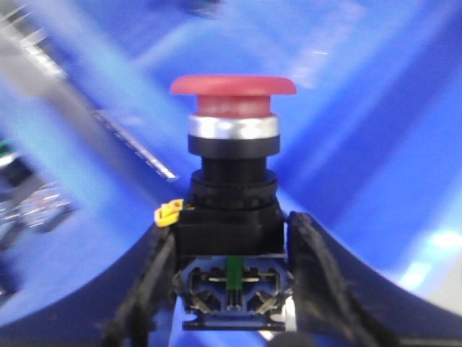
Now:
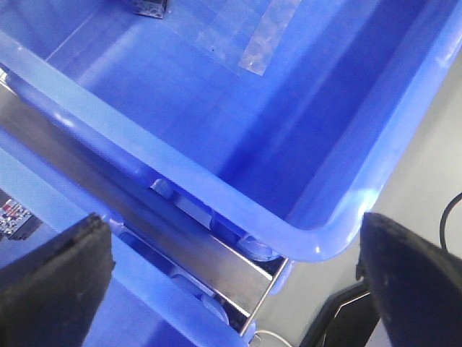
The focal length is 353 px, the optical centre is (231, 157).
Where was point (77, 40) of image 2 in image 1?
[126, 31]
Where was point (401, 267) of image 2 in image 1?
on the gripper
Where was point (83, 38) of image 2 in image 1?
[132, 31]
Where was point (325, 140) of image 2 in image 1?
[370, 164]
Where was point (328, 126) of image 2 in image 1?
[374, 150]
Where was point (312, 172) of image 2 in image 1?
[354, 196]
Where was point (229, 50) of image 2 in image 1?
[278, 60]
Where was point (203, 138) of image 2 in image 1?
hidden
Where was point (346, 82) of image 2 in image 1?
[396, 106]
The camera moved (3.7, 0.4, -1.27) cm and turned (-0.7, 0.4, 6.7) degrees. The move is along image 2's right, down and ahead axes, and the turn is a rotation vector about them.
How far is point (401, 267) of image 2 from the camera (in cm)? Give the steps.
Match in image 1: it moves with the camera, so can't triangulate
Estimated depth ≈ 8.3 cm
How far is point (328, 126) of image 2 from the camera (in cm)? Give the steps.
Match in image 1: (374, 150)
Lens distortion: small
Corrected for the turn = (374, 150) rotated by (0.7, -0.4, -6.7) degrees = (369, 129)
Shift in x = 369 - 328 = 41 px
Pixels from centre = 369 - 231 = 138 px
Depth = (focal length × move right - pixels from centre × move ahead) / shift = (353 × 3.7 - 138 × (-1.27)) / 41 = (1306.1 - (-175.26)) / 41 = 1481.36 / 41 = 36.1 cm
